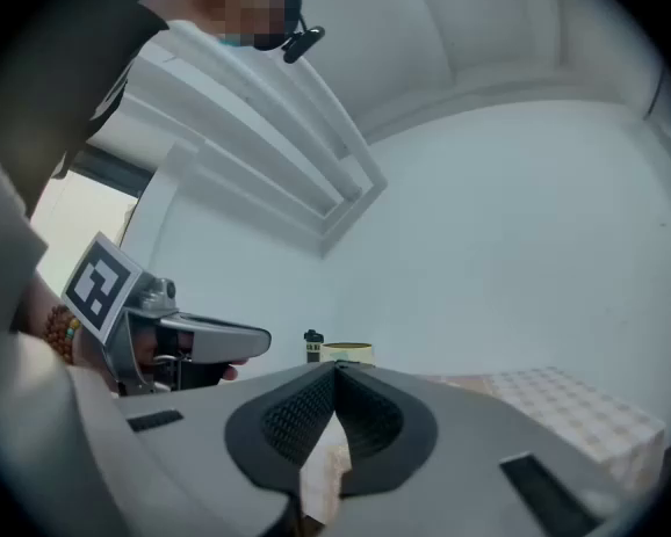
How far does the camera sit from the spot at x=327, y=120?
69.5 centimeters

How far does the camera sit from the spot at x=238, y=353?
13.6 centimeters

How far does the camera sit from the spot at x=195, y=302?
55.9 centimeters

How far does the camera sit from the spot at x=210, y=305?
60.4 centimeters

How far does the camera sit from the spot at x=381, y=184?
109.9 centimeters

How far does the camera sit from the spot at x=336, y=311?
107.8 centimeters

